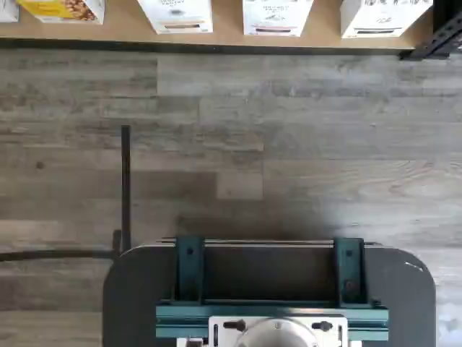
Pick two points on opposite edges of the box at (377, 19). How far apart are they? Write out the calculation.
True size: about 14.5 cm
Edge pixels: (341, 19), (416, 19)
Size in pixels = 416 - 341 = 75 px
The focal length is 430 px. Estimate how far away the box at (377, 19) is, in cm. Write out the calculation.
Distance = focal length * true size / size in pixels = 430 * 14.5 / 75 = 83.1 cm
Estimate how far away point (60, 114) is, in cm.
100.3
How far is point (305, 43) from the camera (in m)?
0.923
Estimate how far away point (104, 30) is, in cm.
93.0
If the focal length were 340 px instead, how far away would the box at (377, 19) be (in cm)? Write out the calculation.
Distance = focal length * true size / size in pixels = 340 * 14.5 / 75 = 65.7 cm
